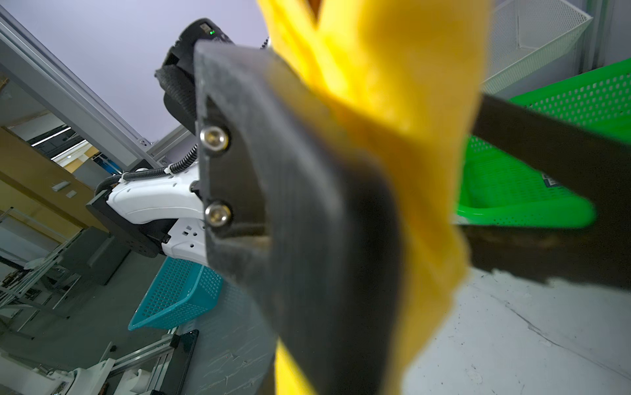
Q1. Figure out the depth difference between the point at column 169, row 338 and the closer point at column 514, row 183
Reply in plain English.
A1. I'd say 0.215 m.

Q2. Compute the depth of the point at column 178, row 200 in camera coordinates. Reply in plain English.
A2. It's roughly 0.252 m from the lens.

Q3. Along the viewing direction, how far away is the point at column 125, row 371? Reply in plain English.
A3. It's 0.665 m away.

Q4. In terms of distance from the camera, by what margin does the point at column 66, row 58 exceed the point at column 553, row 307? Reply in plain English.
A4. The gap is 0.171 m.

Q5. What is the depth value of the point at column 484, row 196? Reply in plain English.
A5. Roughly 0.438 m.

Q6. Estimate the real-world distance between the point at column 178, row 200 and the point at column 125, row 371. Reply in plain English.
A6. approx 0.766 m

